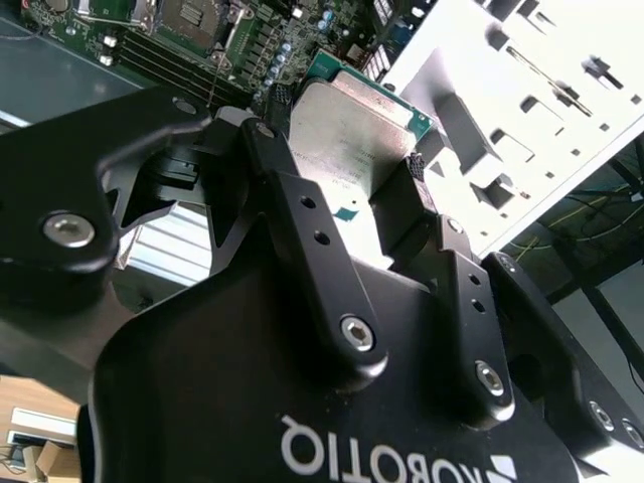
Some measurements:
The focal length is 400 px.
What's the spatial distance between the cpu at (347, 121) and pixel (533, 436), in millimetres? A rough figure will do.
109
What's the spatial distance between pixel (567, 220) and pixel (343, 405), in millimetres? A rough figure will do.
1799
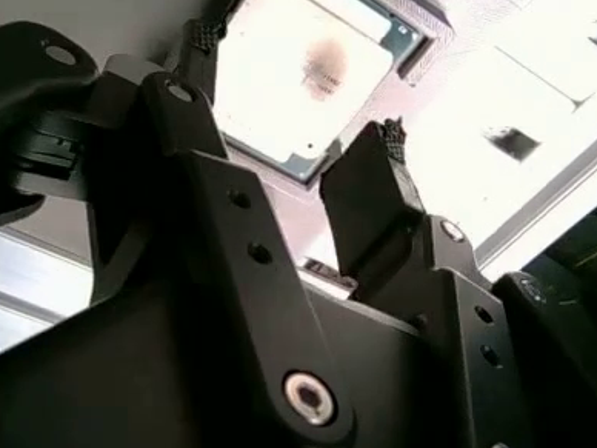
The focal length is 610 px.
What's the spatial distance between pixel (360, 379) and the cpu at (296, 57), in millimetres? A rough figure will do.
104
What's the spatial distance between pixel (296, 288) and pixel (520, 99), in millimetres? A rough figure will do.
137
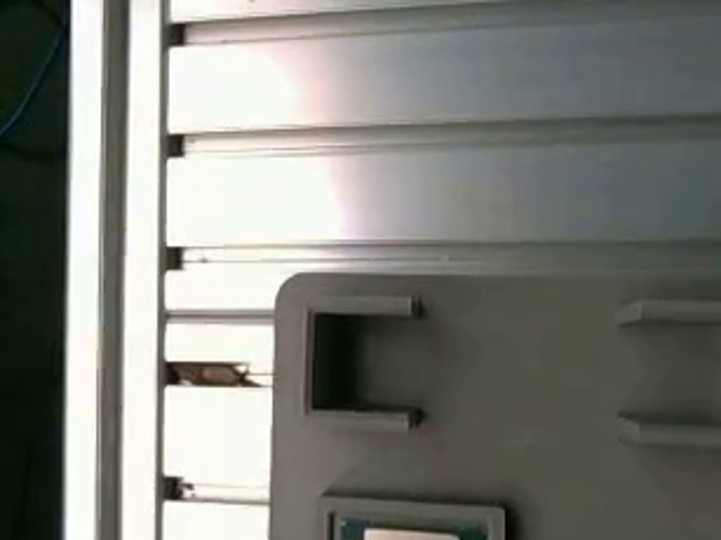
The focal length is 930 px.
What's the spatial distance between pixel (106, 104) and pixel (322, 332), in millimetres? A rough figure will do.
110
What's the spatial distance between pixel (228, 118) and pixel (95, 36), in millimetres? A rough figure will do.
54
